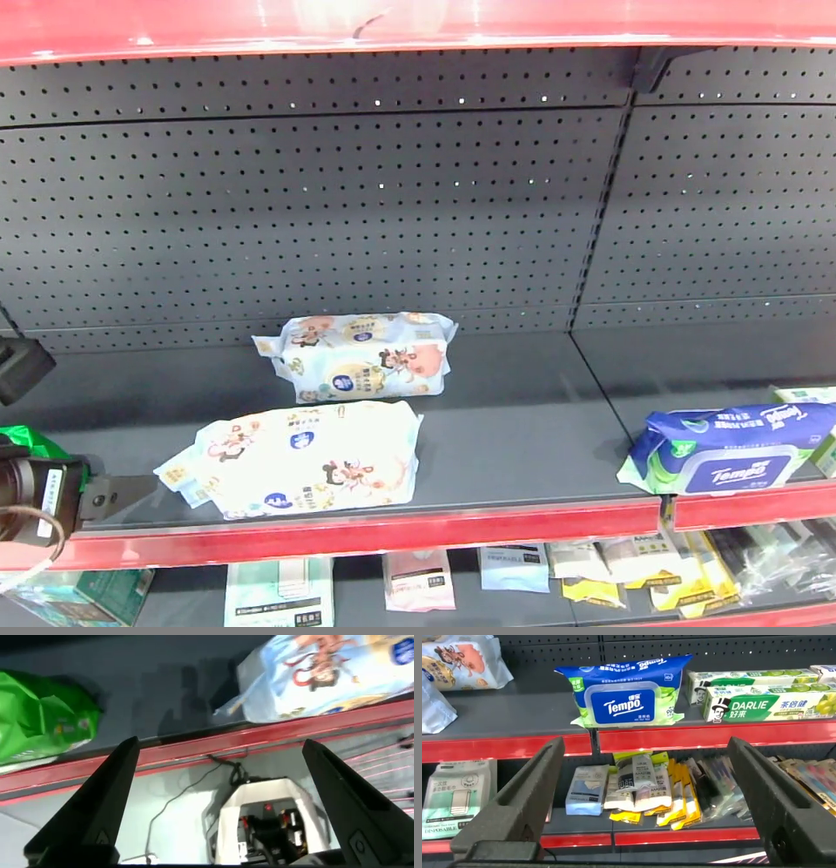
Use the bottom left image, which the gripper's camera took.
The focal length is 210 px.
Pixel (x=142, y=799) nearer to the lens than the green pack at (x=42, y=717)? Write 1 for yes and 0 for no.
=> 0
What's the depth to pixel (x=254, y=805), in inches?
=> 38.2 inches
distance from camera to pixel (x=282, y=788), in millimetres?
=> 985 millimetres
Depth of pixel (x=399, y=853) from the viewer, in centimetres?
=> 6.6 centimetres
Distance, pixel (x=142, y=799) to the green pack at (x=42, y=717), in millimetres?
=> 1062 millimetres
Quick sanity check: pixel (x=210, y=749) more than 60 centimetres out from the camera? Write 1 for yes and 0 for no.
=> 0
